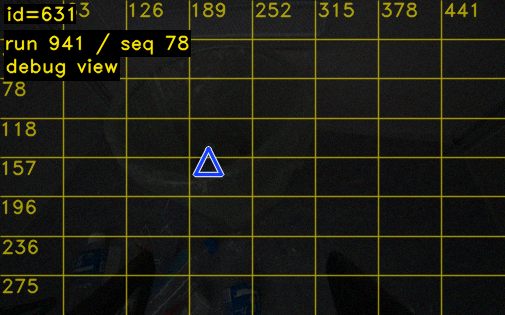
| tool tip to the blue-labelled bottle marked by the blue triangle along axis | 8.3 inches |
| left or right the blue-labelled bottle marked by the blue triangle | left |
